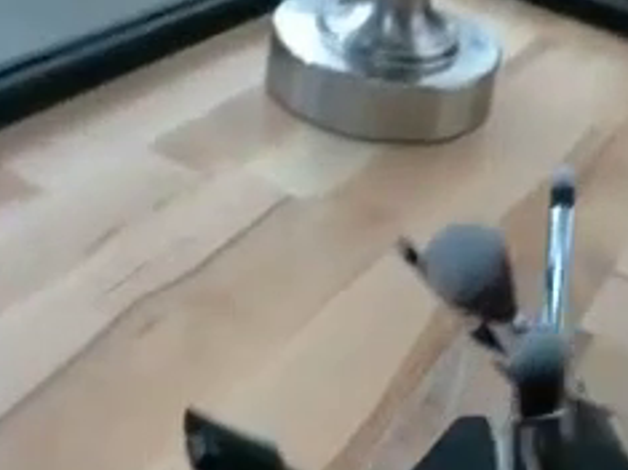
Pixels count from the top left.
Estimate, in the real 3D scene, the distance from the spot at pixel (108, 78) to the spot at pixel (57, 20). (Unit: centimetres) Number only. 211.4
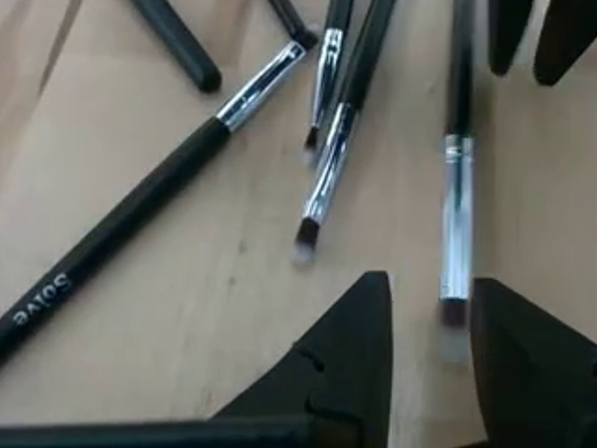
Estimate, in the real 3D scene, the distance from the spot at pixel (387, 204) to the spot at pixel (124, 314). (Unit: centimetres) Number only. 5.8
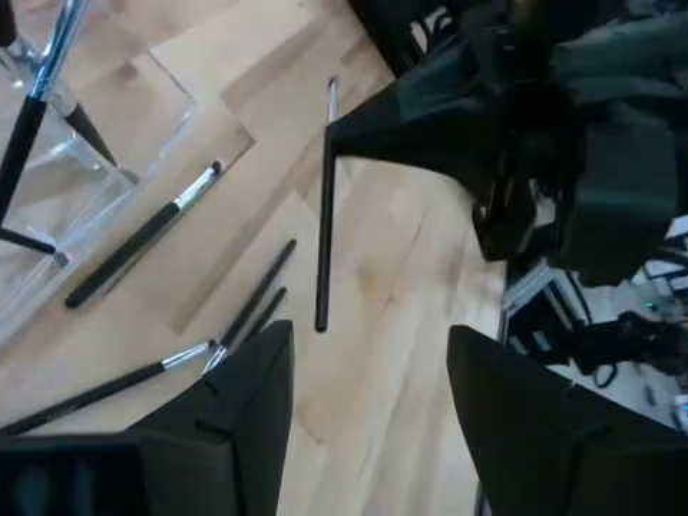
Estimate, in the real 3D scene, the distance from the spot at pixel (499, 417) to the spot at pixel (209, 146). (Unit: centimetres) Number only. 27.5
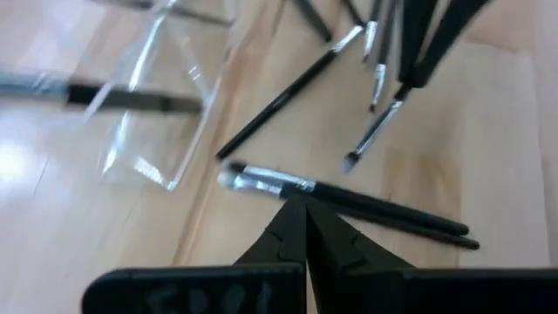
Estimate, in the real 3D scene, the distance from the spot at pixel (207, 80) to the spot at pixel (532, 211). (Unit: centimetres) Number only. 20.5
